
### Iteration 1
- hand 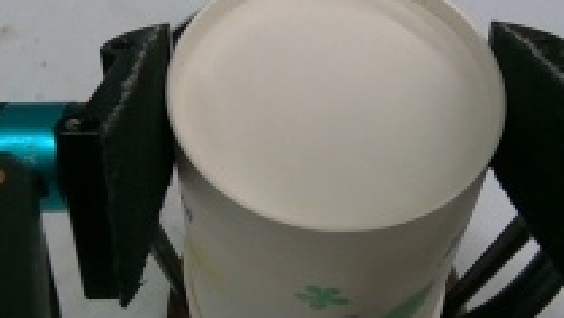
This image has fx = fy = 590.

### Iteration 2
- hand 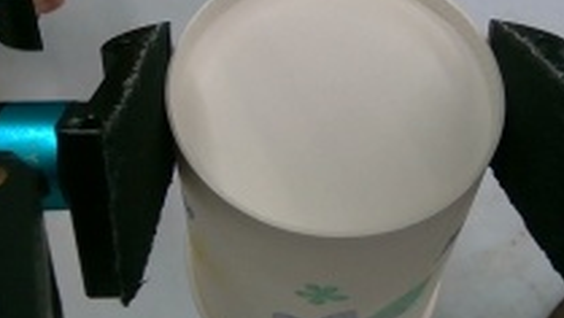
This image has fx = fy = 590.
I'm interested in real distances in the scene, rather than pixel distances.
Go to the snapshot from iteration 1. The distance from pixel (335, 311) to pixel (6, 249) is 0.058 m.
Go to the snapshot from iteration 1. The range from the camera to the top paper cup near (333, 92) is 0.099 m.
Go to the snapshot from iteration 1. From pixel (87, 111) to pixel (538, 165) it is 0.068 m.
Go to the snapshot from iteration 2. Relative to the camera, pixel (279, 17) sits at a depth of 0.102 m.
